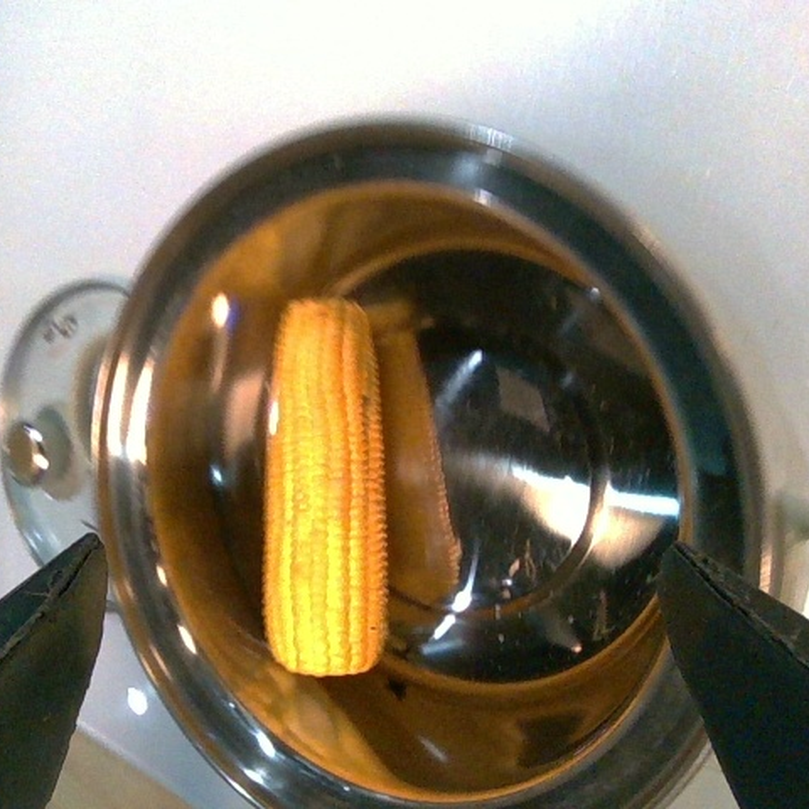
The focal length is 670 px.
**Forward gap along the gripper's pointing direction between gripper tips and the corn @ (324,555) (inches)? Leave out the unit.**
5.0

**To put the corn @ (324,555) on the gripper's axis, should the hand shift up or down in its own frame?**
down

